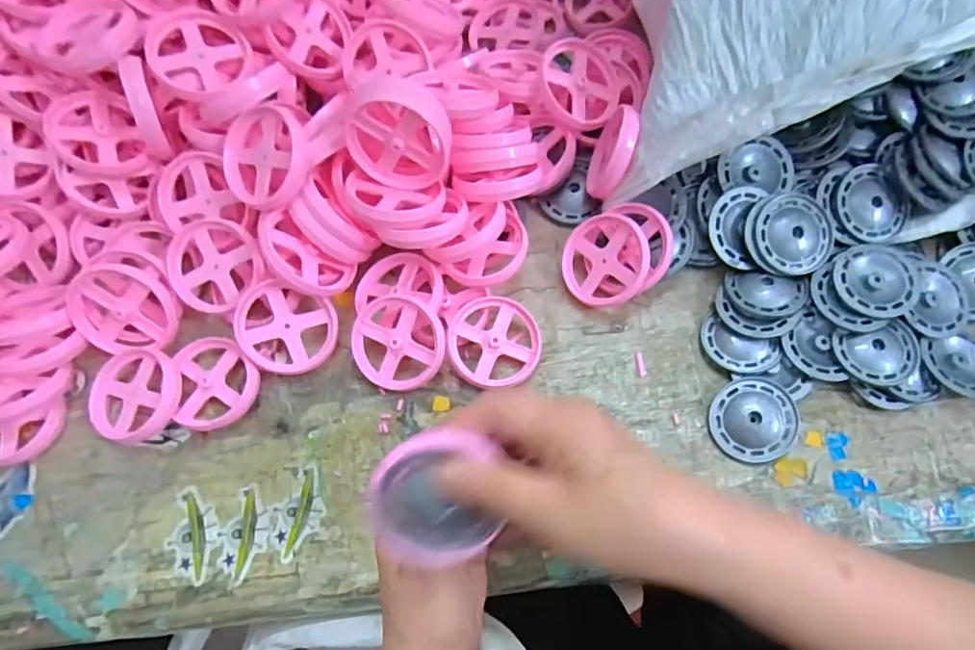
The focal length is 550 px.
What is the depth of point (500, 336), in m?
0.377
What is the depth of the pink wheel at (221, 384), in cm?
37.5
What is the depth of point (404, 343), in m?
0.371
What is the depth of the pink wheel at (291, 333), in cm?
37.9
